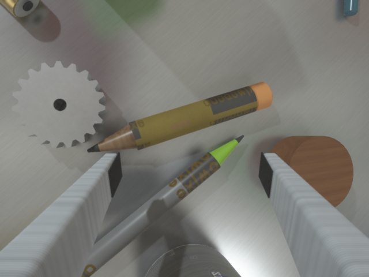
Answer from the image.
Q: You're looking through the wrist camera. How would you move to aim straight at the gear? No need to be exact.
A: Adjust 8cm left and 3cm up.
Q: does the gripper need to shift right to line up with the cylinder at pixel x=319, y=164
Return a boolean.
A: true
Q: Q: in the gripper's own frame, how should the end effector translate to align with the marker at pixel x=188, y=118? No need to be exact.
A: 0cm left and 1cm up.
